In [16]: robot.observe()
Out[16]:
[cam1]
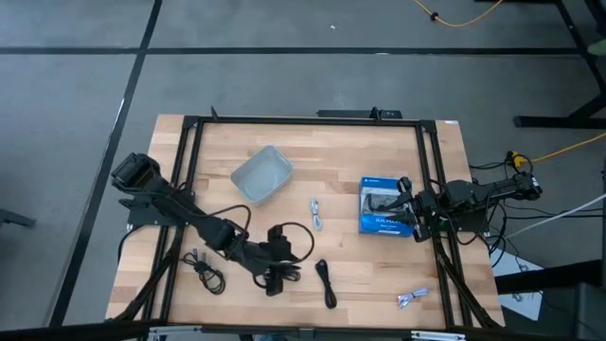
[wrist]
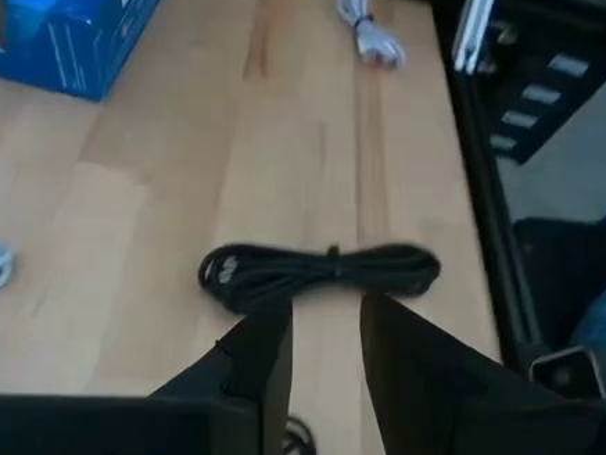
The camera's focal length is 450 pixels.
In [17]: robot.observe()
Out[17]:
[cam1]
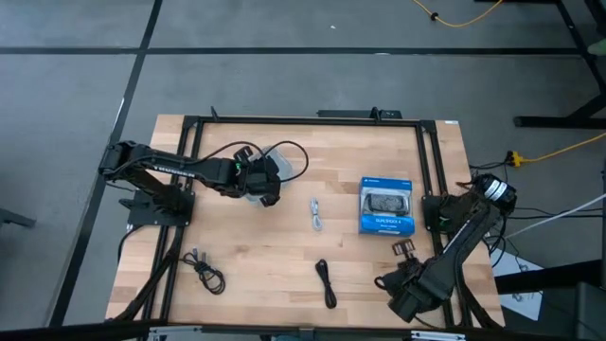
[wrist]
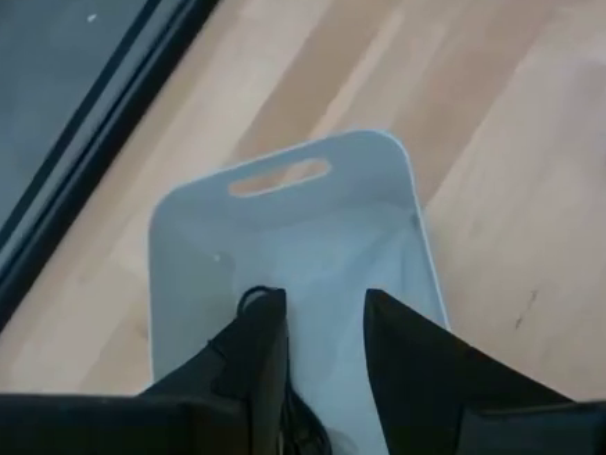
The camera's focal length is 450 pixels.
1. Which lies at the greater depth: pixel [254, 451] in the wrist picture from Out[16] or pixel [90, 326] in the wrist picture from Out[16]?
pixel [90, 326] in the wrist picture from Out[16]
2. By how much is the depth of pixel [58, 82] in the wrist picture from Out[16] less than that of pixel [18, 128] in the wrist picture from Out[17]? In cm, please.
173.2 centimeters
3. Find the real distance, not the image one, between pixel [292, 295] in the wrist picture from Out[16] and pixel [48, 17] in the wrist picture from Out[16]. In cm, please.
22.9 centimeters
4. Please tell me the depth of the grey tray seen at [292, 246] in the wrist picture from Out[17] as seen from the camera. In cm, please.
29.6 centimeters
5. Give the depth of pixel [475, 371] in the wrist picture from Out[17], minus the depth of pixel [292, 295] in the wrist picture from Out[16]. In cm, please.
-20.3 centimeters
